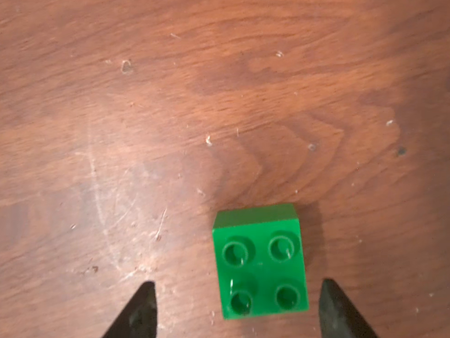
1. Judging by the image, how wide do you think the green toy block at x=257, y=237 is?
Looks like 3.2 centimeters.
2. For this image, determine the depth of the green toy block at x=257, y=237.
About 11.4 centimeters.
